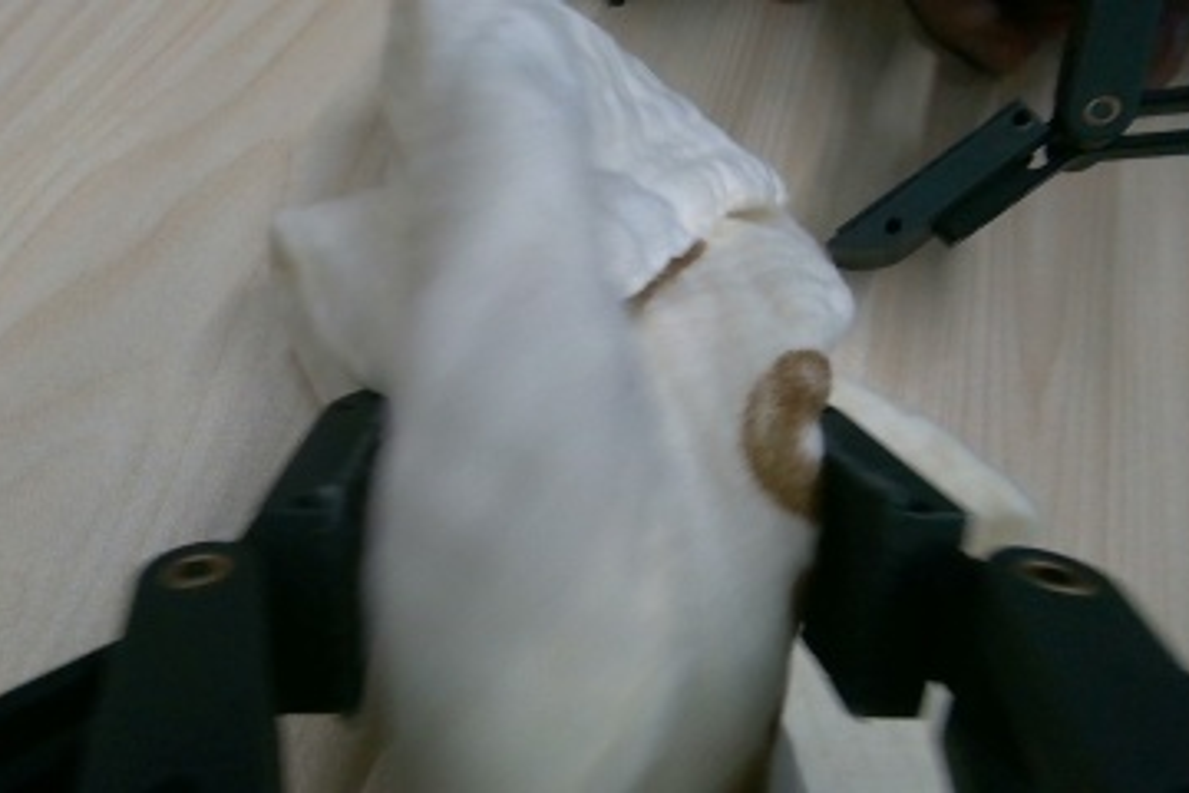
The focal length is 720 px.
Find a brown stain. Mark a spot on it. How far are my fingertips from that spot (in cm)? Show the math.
Where the fingertips would meet: at (573, 444), depth ≈ 11.4 cm
Brown stain: at (787, 401), depth ≈ 8.2 cm
Ahead = object depth - fingertip depth = 8.2 - 11.4 = -3.2 cm
Right of the fingertips ≈ 2.2 cm
Down from the fingertips ≈ -0.7 cm
Straight-line distance = sqrt(ahead^2 + right^2 + down^2) = sqrt((-3.2)^2 + 2.2^2 + (-0.7)^2) = 3.9 cm
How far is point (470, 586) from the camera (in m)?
0.069
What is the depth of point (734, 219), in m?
0.097
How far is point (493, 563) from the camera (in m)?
0.069
